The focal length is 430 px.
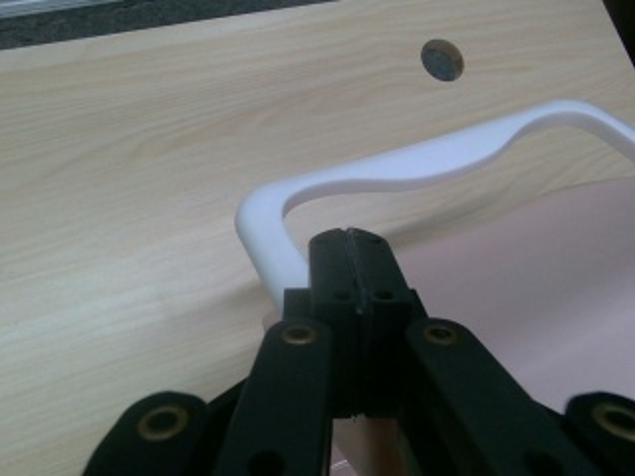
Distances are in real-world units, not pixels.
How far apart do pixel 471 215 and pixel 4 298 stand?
1.319ft

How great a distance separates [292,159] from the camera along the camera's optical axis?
15.19 inches

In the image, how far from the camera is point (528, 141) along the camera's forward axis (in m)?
0.46

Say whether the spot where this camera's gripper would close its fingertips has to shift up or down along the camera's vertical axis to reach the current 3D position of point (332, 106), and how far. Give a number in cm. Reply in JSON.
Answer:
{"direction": "up", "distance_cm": 13.2}

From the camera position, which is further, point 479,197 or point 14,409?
point 479,197

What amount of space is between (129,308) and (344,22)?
1.090 feet

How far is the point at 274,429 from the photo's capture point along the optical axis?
0.180 ft

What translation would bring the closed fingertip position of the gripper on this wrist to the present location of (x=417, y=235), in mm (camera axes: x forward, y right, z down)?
(291, 87, -10)

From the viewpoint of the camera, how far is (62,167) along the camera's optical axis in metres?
0.33

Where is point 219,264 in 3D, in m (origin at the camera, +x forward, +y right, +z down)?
(0.352, -0.081, 0.022)

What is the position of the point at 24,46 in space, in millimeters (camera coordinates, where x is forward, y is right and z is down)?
(353, -247, -162)

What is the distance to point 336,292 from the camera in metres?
0.09

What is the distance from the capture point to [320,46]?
1.357 feet

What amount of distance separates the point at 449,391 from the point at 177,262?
0.31 m

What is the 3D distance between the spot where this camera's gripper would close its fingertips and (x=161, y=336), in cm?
26.1

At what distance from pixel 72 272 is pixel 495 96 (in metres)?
0.44

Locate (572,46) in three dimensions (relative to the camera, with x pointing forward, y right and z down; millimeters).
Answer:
(500, 293, -220)

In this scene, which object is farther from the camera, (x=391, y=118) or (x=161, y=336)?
(x=391, y=118)

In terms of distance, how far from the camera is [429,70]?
0.44 metres

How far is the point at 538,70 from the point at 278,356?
52.3 centimetres

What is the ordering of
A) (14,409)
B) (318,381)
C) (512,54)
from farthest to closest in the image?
(512,54) > (14,409) > (318,381)

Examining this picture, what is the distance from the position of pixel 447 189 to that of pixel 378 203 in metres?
0.07

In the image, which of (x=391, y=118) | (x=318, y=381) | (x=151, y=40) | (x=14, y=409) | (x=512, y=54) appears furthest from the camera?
(x=512, y=54)

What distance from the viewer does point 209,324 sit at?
0.34m

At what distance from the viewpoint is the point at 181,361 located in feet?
1.08

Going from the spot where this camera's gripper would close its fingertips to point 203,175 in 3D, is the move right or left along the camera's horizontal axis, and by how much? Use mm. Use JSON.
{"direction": "left", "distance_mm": 103}

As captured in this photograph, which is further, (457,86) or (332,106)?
(457,86)
